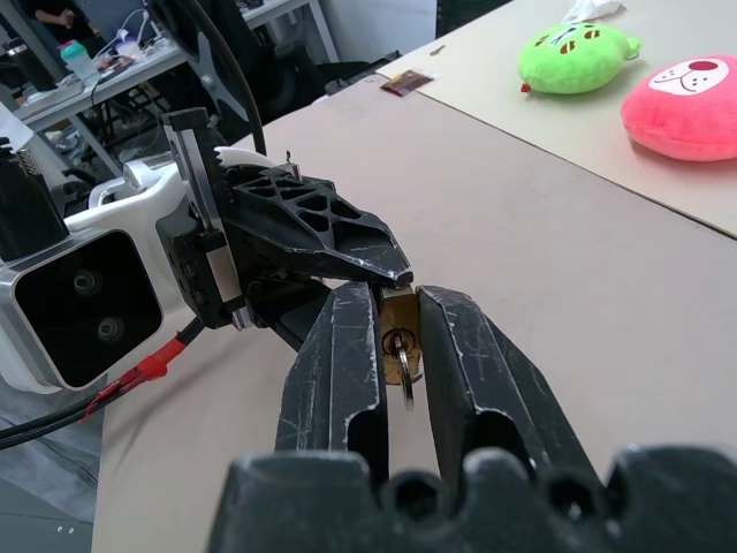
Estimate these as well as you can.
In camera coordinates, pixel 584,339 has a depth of 245mm.
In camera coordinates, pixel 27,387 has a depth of 143mm.
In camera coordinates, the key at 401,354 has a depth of 101mm.
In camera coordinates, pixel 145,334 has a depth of 161mm.
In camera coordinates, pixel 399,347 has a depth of 101mm.
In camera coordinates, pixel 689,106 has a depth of 277mm.
